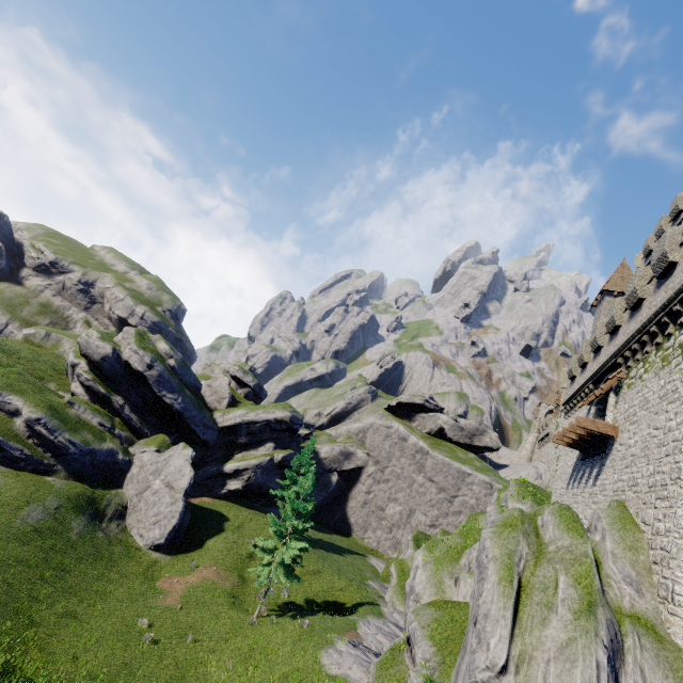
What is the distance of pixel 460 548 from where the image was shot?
24453mm

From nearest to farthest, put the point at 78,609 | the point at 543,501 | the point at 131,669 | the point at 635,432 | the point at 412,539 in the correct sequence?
the point at 635,432 → the point at 131,669 → the point at 78,609 → the point at 543,501 → the point at 412,539

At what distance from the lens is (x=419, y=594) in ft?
69.5

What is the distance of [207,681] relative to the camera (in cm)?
1902

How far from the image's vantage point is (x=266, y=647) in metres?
21.1

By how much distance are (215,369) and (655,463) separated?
53255 millimetres

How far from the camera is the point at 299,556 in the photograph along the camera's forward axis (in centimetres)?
2477

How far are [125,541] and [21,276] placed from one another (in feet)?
167

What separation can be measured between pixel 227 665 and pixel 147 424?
26.3m

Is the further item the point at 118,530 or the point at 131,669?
the point at 118,530

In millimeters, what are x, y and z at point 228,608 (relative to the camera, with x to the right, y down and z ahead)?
(-8422, 19998, 25547)

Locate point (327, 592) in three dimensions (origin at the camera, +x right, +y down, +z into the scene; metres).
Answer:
(-1.29, 22.48, 30.55)

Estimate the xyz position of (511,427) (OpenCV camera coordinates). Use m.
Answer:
(39.22, 19.79, 78.69)

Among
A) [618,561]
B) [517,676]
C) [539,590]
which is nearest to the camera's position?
[517,676]

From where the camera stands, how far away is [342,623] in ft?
77.4

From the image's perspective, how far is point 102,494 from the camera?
3148 centimetres

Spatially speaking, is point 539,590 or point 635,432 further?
point 635,432

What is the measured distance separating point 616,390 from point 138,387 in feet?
142

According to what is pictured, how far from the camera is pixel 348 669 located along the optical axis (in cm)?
1756

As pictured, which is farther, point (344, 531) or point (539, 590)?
point (344, 531)

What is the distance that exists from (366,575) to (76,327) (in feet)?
188

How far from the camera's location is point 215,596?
26.7 m

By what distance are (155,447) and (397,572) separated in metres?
28.3
